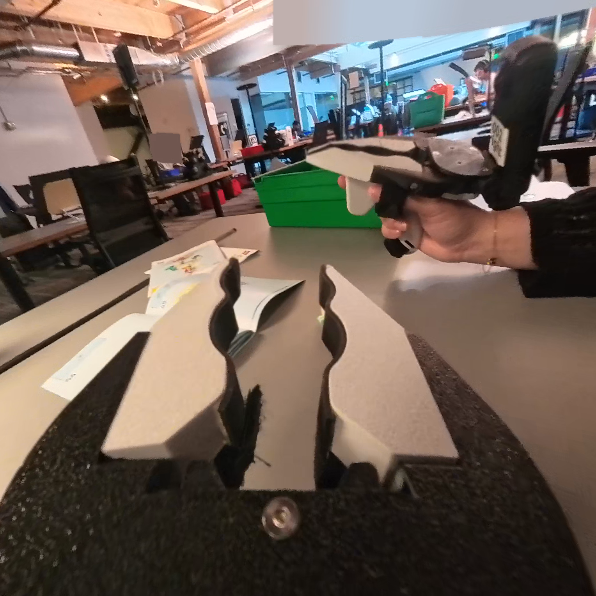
In terms of distance from the camera, by what margin does point 61,255 exceed the green bin seen at 305,200? Point 61,255 sits deeper in the scene than the green bin seen at 305,200, by 3307 millimeters.
In the actual world, the green bin seen at 305,200 is how far from point 469,72? Straight-line distance, the green bin seen at 305,200 to point 469,72: 4786 millimeters.
Depth reading at point 325,164? Point 325,164 is at a depth of 290 millimeters.
Depth of point 559,330 from the viewer? The image puts point 559,330 at a depth of 241 millimeters.
Roughly how far is point 460,197 from point 180,231 in the actual scene? The distance separating point 460,197 and point 180,231 is roughly 4602 millimeters.
